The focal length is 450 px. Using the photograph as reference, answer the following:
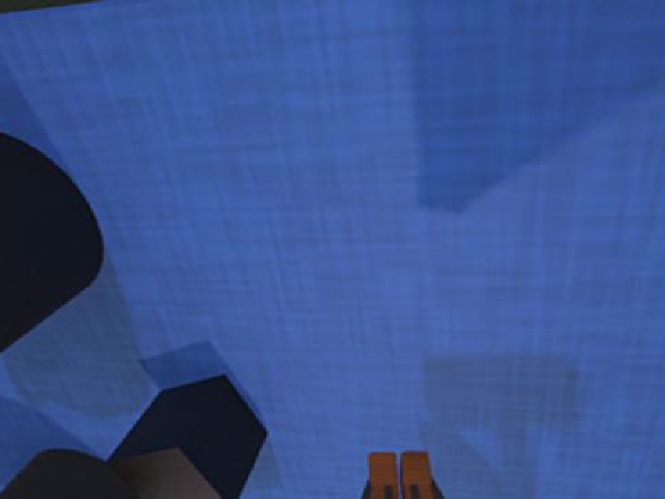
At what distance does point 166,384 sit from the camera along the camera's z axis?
251 millimetres

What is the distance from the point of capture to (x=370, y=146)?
16.1cm

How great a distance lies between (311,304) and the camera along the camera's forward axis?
7.95 inches

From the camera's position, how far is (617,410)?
7.44 inches

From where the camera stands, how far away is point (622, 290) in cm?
16.3

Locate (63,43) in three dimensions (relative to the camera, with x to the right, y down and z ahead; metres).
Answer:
(-0.096, -0.074, 0.173)

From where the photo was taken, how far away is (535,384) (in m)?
0.19

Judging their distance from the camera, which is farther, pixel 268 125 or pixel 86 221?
pixel 86 221

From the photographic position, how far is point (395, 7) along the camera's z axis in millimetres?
139

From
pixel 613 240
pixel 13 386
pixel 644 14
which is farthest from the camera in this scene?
pixel 13 386

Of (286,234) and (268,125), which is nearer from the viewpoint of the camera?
(268,125)

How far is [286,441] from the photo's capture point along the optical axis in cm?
25.1

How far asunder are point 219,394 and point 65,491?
0.435 feet

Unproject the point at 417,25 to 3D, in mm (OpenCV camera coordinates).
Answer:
(27, -70, 140)

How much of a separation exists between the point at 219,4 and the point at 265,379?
165 mm

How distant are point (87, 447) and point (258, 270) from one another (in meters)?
0.19

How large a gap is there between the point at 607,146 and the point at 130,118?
0.564 feet

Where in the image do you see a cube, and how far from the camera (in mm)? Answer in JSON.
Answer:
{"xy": [191, 444], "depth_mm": 205}
